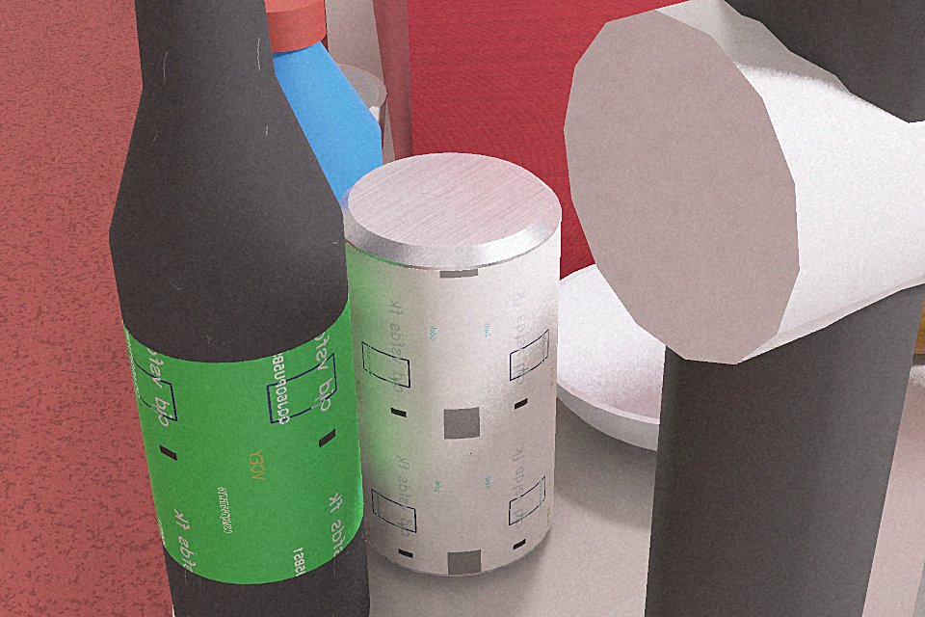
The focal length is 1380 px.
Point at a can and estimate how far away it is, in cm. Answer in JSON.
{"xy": [454, 359], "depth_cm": 39.2}
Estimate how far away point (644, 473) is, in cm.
48.4
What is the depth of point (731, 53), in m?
0.232
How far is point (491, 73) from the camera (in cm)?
50.6
